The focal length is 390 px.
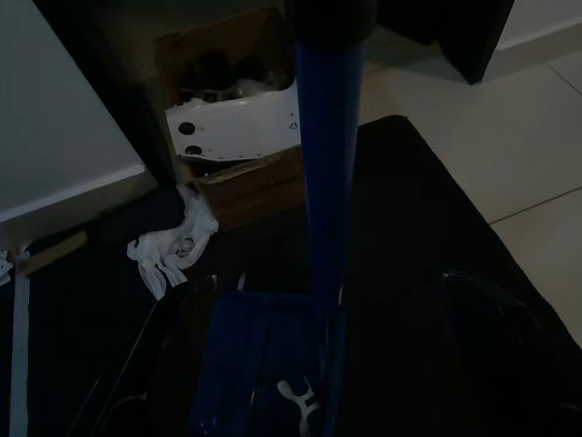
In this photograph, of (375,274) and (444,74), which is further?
(444,74)

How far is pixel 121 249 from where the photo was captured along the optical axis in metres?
0.77

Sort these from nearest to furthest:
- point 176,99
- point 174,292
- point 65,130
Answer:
point 174,292
point 65,130
point 176,99

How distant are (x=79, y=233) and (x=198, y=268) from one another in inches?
10.62

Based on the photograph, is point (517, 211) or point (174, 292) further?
point (517, 211)

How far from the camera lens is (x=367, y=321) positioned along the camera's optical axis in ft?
2.13

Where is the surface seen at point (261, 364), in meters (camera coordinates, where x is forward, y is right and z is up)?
(0.631, -0.048, -0.233)

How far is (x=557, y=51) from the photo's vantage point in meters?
0.93

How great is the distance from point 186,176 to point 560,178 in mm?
733

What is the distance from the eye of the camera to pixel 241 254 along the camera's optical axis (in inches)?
28.81

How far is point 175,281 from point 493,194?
0.64 metres

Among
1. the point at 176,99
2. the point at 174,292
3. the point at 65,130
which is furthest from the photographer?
the point at 176,99

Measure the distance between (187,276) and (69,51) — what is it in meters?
0.40

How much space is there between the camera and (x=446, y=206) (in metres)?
0.75

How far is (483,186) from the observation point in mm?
791

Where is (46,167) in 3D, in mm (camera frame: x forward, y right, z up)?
(700, -432, 90)

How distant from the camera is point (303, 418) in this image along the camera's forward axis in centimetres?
58.0

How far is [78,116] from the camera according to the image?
0.65 m

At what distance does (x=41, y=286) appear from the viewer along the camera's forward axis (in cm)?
75.5

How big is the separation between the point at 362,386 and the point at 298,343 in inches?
4.61

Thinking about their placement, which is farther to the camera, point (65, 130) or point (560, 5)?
point (560, 5)

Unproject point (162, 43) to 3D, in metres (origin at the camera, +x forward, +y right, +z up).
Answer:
(0.839, -0.273, 0.371)

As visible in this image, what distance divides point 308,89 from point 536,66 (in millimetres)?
1079
